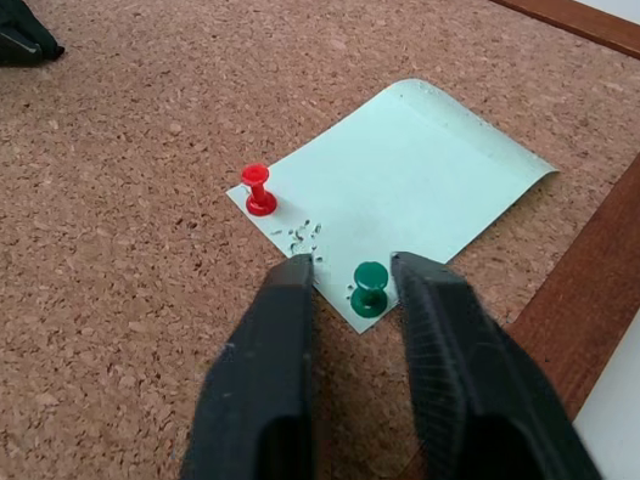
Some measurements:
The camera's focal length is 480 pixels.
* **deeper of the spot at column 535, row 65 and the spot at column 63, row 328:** The spot at column 535, row 65
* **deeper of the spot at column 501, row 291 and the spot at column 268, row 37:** The spot at column 268, row 37
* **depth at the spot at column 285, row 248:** 0.11 m
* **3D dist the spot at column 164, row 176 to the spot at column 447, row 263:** 0.07 m
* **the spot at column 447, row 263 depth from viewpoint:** 0.11 m
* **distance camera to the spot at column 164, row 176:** 0.12 m
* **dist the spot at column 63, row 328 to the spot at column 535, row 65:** 0.16 m
